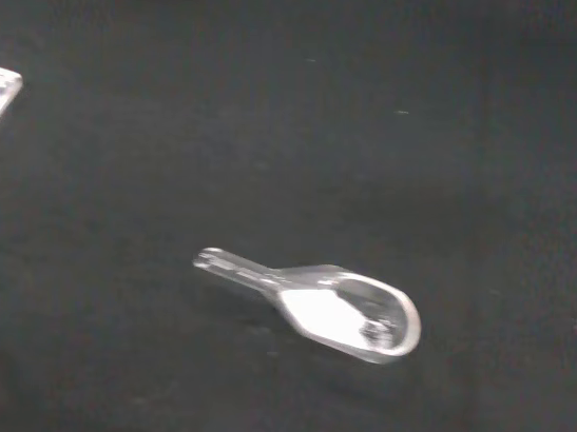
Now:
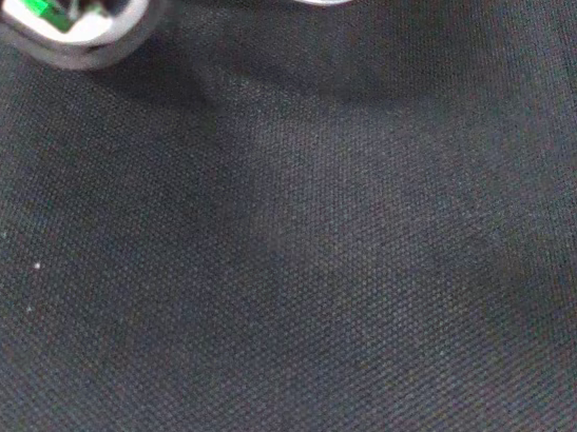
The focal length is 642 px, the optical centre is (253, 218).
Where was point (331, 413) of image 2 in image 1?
out of view
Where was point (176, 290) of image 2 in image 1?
out of view
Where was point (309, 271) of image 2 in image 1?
out of view
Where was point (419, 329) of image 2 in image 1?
out of view
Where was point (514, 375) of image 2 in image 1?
out of view
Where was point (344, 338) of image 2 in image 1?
out of view
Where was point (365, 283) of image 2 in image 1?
out of view
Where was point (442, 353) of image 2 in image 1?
out of view
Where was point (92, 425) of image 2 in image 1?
out of view
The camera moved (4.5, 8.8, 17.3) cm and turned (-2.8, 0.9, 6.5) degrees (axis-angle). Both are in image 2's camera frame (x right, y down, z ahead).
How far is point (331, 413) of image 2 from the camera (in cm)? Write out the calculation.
In image 1: out of view, so can't triangulate
Depth ≈ 8.8 cm
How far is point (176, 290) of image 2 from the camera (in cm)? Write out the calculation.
In image 1: out of view, so can't triangulate
Depth ≈ 9.7 cm
